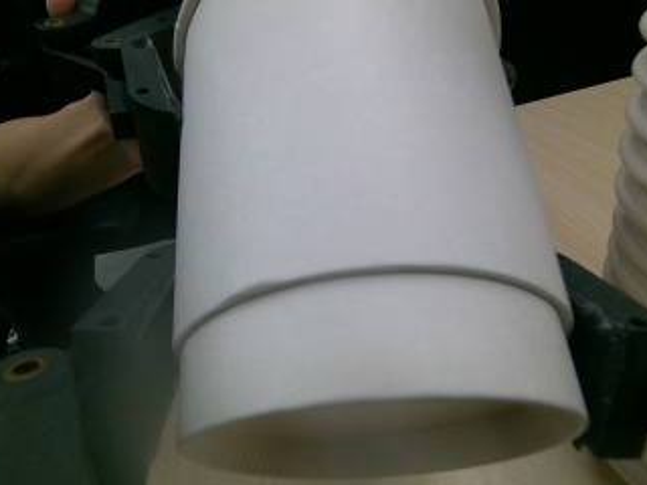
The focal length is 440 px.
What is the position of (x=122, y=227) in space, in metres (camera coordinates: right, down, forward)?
(-0.168, -0.013, 0.359)

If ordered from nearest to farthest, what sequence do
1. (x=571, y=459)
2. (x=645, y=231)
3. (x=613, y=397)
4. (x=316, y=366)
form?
(x=316, y=366)
(x=613, y=397)
(x=645, y=231)
(x=571, y=459)

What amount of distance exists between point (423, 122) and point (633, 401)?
5.3 cm

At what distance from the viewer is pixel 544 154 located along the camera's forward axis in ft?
1.329

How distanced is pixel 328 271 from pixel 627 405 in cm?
5.3

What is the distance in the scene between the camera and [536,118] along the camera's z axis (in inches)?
18.50

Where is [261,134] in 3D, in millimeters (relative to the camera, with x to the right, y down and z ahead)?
(-8, -15, 59)

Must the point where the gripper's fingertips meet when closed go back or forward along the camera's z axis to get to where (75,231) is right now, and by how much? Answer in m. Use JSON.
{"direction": "forward", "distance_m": 0.239}

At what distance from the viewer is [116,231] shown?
35.9cm

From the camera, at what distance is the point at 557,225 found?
0.315 metres

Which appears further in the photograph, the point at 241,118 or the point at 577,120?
the point at 577,120

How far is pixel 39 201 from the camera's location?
1.078 ft

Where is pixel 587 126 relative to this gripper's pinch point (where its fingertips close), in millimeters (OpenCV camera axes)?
(252, -120, 322)

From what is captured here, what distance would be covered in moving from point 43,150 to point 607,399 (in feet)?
1.140

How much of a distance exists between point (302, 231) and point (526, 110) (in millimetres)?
518

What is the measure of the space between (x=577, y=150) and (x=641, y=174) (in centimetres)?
31.9

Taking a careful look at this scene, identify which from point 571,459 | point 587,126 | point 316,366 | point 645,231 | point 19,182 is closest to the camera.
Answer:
point 316,366

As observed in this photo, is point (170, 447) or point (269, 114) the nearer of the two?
point (269, 114)

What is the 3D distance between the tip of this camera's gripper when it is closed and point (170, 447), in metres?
0.171

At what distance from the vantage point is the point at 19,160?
1.019 ft

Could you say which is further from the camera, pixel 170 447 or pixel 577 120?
pixel 577 120

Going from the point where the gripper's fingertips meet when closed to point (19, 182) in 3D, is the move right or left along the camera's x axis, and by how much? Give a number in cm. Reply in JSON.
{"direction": "left", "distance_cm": 23.3}

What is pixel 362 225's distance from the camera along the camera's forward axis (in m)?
0.052

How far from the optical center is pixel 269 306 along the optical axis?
5.0 cm

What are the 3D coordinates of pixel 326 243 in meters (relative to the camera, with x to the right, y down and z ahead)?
(0.000, 0.000, 0.051)

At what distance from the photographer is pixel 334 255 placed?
51 millimetres

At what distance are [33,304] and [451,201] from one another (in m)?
0.433
